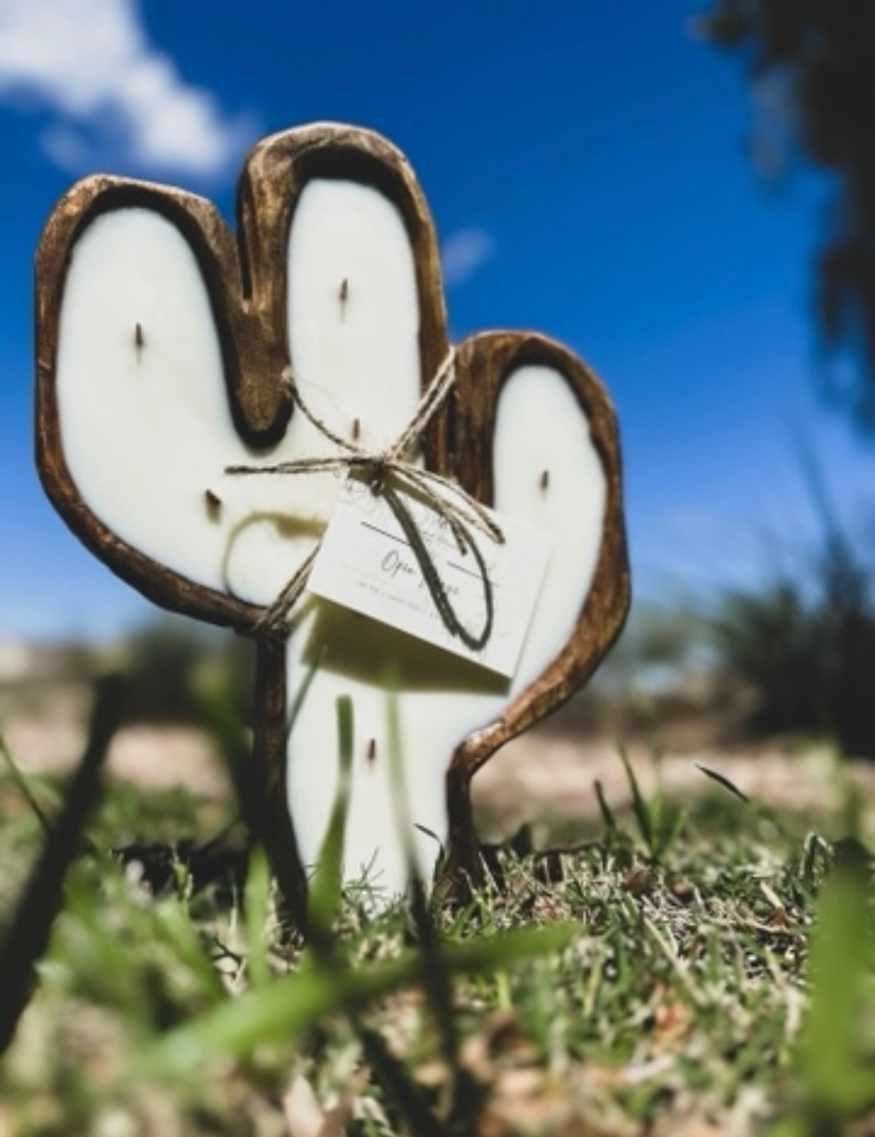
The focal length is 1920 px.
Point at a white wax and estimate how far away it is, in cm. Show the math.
Location: (273, 522)
Edges: (142, 209), (443, 835)
Apparent span = √((443 − 142)² + (835 − 209)²) = 695 px
Physical span ≈ 21.8 cm
Depth = focal length × physical span ÷ apparent span = 1920 × 21.8 ÷ 695 = 60.2 cm
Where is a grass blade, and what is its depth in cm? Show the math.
Location: (326, 1000)
Edges: (132, 1071), (572, 928)
Apparent span = √((572 − 132)² + (1071 − 928)²) = 463 px
Physical span ≈ 9.8 cm
Depth = focal length × physical span ÷ apparent span = 1920 × 9.8 ÷ 463 = 40.6 cm
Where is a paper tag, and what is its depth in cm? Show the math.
Location: (402, 589)
Edges: (323, 539), (532, 607)
Apparent span = √((532 − 323)² + (607 − 539)²) = 220 px
Physical span ≈ 7.0 cm
Depth = focal length × physical span ÷ apparent span = 1920 × 7.0 ÷ 220 = 61.1 cm
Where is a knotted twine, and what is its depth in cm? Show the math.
Location: (393, 489)
Edges: (289, 368), (486, 642)
Apparent span = √((486 − 289)² + (642 − 368)²) = 337 px
Physical span ≈ 10.8 cm
Depth = focal length × physical span ÷ apparent span = 1920 × 10.8 ÷ 337 = 61.5 cm
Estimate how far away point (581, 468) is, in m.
0.654
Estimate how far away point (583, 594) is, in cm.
65.0
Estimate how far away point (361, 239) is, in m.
0.623
